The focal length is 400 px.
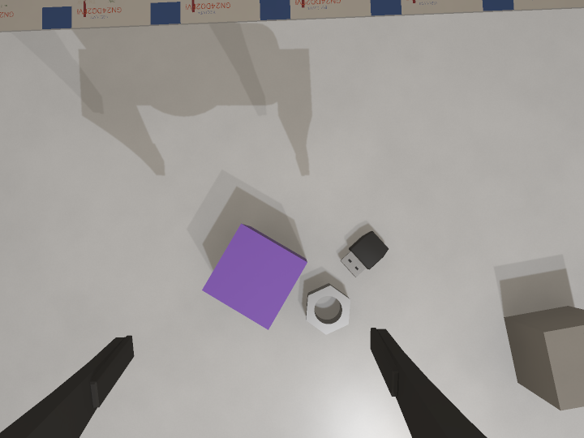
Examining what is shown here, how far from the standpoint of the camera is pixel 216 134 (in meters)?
0.259

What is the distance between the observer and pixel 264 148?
25.8 cm

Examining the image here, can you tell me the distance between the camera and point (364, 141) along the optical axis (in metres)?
0.257

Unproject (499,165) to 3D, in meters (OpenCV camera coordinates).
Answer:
(0.133, -0.034, 0.254)

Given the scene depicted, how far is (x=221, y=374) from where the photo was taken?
0.823 ft

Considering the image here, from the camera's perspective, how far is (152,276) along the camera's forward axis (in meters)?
0.255

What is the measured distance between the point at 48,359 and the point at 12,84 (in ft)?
0.600

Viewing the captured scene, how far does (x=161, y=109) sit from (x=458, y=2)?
0.903m

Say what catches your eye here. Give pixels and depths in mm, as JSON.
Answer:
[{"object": "cube", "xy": [255, 275], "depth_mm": 212}, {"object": "nut", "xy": [332, 322], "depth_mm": 241}, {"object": "block", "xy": [550, 354], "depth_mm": 208}, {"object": "plug", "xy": [364, 253], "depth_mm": 243}]

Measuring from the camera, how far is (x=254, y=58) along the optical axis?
262mm

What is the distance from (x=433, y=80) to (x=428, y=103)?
0.015 m

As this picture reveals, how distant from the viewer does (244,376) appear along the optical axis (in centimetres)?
25.0

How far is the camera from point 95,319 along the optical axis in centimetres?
25.4

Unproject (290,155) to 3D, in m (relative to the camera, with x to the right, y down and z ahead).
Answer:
(-0.001, -0.041, 0.258)

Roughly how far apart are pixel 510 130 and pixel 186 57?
0.218 meters
